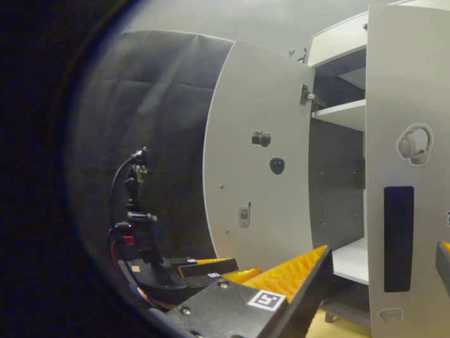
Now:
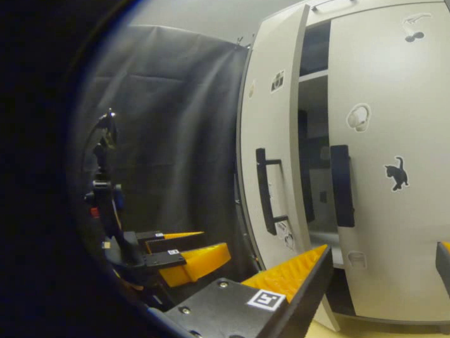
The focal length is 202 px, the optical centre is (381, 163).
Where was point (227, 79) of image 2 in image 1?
hidden
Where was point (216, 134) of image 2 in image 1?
hidden
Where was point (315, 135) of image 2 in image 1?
hidden
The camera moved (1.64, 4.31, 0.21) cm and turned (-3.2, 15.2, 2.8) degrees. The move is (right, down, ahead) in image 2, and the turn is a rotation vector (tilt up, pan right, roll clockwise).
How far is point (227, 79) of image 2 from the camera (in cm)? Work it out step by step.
Match in image 1: hidden, so can't triangulate
Estimated depth ≈ 65.7 cm
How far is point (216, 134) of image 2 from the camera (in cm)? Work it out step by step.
Match in image 1: hidden, so can't triangulate
Estimated depth ≈ 63.1 cm
